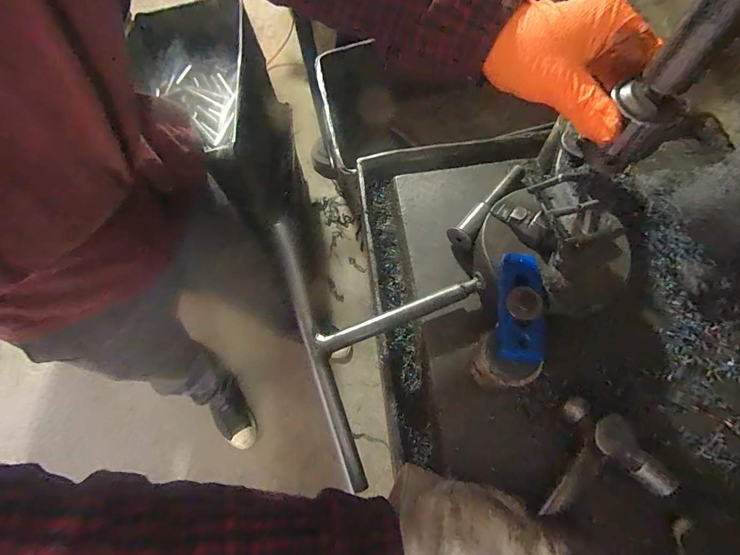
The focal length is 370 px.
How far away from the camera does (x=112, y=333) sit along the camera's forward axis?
0.626 metres

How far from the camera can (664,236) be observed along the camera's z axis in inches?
18.61

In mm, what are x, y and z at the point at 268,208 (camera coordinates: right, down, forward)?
(-259, -175, 941)

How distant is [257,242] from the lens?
0.972m

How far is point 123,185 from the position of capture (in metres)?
0.384

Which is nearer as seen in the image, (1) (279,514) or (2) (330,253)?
(1) (279,514)

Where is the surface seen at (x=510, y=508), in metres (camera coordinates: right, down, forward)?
(0.126, 0.206, 0.330)

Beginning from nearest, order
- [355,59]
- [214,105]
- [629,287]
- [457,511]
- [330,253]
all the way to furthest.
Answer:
[457,511] → [629,287] → [355,59] → [214,105] → [330,253]

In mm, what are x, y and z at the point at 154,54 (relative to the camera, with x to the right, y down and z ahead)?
(-603, -623, 1034)

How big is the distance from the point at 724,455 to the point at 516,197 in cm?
35.1

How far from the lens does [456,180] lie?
552 millimetres

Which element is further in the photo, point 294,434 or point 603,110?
point 294,434

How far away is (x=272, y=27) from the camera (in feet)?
6.748

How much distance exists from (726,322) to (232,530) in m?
0.568

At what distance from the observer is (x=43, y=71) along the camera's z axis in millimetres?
216

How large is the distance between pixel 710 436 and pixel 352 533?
40.1cm

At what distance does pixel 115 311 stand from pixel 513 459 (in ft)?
2.108

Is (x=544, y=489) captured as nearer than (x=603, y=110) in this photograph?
No

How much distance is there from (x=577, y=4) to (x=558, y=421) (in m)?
0.380

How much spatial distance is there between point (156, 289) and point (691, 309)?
81.5 centimetres

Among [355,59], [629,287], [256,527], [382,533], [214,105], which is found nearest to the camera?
[256,527]

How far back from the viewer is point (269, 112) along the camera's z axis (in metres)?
1.279

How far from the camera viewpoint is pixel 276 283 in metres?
1.028
